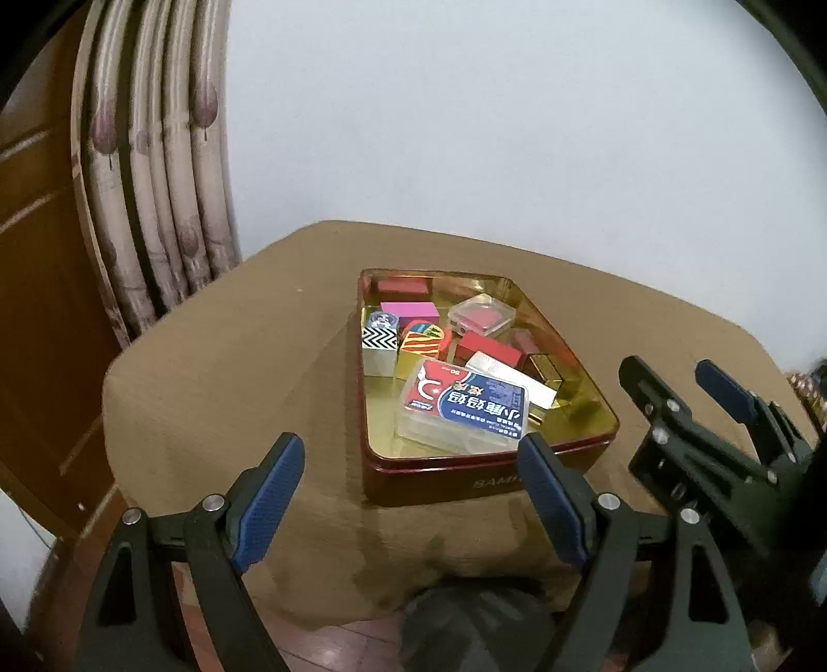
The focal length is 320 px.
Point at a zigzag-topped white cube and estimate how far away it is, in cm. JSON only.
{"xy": [380, 341], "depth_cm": 26.0}
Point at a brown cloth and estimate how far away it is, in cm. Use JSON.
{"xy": [254, 360], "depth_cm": 28.1}
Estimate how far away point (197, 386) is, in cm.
24.6
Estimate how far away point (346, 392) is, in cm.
25.7
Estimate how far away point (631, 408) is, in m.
0.260
